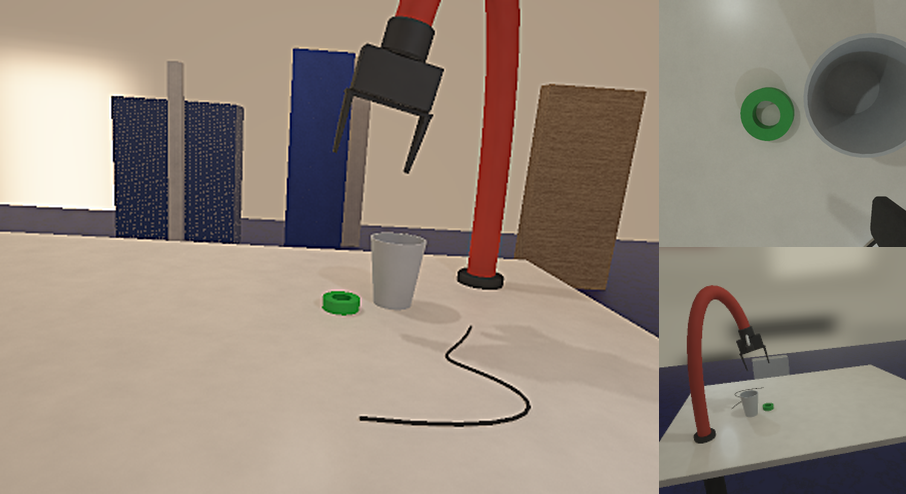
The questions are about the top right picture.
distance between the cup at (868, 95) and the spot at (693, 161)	22.9 centimeters.
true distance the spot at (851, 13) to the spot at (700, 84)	19.0 centimeters.
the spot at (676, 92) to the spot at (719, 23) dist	10.1 centimeters.
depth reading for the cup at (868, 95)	31.9 centimeters.
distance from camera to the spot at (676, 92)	35.2 centimeters.
